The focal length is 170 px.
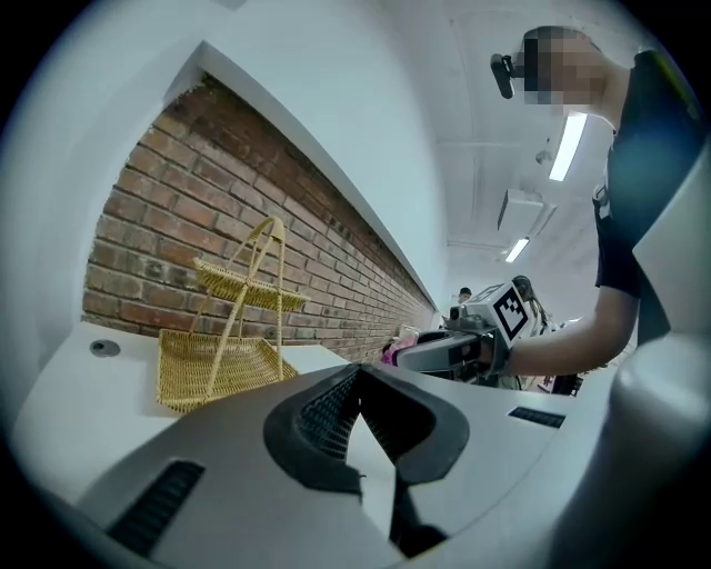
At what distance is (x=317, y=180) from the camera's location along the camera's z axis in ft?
2.061

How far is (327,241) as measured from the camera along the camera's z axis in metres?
0.756

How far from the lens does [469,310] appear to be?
0.700 ft

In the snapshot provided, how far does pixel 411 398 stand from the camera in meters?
0.060

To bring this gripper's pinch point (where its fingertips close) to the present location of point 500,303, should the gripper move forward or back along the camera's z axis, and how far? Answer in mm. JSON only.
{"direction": "forward", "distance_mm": 56}

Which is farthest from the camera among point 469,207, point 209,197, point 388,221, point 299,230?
point 469,207

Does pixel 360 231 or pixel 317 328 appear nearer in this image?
pixel 317 328

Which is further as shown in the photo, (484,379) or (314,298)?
(314,298)

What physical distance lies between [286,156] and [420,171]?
120.3 cm

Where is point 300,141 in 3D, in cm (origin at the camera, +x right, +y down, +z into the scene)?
(-18.5, -46.6, 43.8)

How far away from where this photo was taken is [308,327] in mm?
748

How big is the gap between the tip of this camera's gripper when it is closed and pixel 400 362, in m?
0.085

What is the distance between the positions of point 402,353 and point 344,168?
63.0 cm

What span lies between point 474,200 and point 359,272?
2728 millimetres

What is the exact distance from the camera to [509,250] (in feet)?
9.485

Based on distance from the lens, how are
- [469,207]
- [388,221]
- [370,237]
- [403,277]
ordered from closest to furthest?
1. [388,221]
2. [370,237]
3. [403,277]
4. [469,207]

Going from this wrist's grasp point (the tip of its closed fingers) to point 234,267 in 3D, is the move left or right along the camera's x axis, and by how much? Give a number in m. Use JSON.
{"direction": "left", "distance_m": 0.381}

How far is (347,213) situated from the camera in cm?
82.5

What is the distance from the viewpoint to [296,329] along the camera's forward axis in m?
0.689

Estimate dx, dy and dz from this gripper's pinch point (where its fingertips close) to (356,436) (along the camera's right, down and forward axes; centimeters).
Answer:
(-1.0, 22.8, 13.7)

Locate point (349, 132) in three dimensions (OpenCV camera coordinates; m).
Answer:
(-0.029, -0.577, 0.514)

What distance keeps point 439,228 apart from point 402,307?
4.531 feet

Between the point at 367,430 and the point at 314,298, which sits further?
the point at 314,298

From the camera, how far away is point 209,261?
1.249ft

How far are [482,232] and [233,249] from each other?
4189 millimetres

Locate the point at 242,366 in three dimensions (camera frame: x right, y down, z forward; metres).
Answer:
(-0.258, 0.186, 0.314)

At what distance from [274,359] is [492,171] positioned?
3043 millimetres
